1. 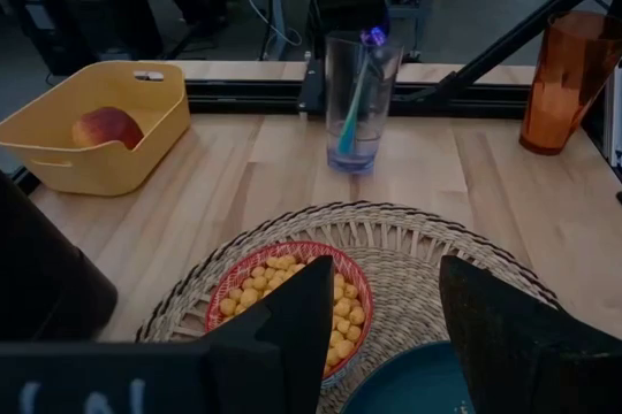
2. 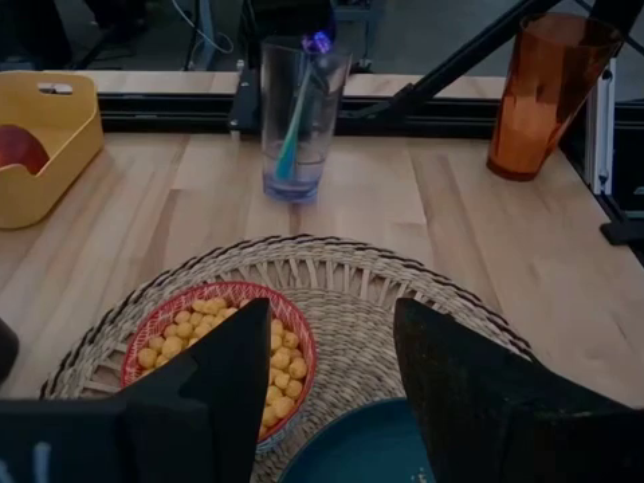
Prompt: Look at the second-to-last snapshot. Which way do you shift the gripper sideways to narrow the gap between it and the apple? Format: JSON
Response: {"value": "left"}

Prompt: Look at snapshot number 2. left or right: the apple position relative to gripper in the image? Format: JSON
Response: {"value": "left"}

